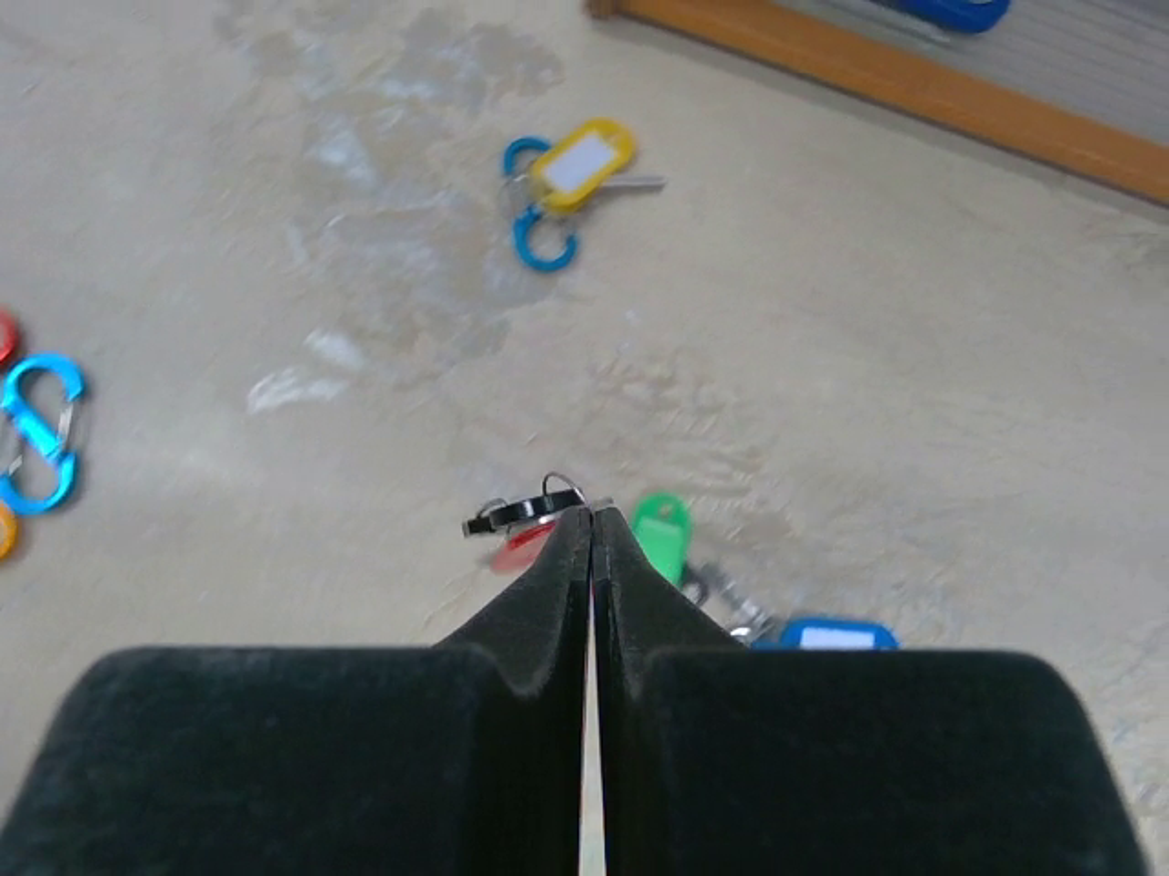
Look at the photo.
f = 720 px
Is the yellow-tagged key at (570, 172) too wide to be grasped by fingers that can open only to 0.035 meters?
no
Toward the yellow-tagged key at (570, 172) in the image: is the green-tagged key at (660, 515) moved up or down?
up
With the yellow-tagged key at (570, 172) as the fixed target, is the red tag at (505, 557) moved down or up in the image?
up
